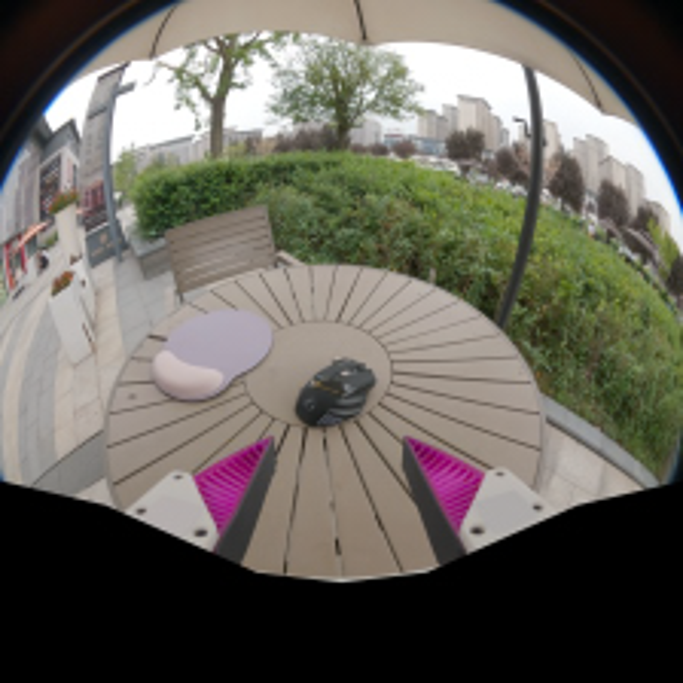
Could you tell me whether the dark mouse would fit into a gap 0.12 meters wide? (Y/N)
Y

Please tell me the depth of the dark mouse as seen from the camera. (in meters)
0.355 meters

